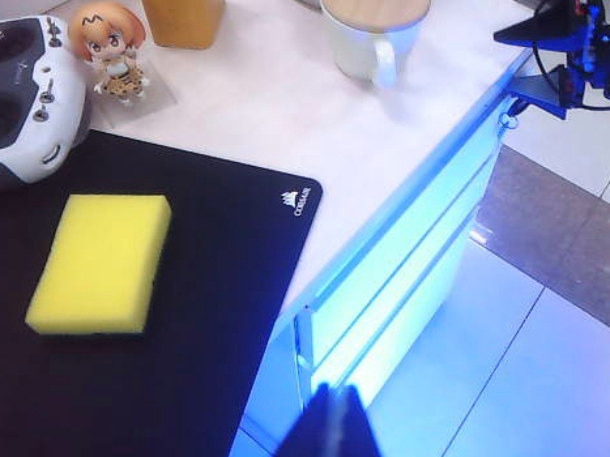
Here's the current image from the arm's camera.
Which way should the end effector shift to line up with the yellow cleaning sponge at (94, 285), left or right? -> For the yellow cleaning sponge at (94, 285), it's left.
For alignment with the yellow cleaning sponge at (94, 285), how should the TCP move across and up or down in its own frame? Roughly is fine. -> Move the gripper 8 in left and 7 in down.
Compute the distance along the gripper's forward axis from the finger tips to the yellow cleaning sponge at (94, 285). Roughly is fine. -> About 10 in.
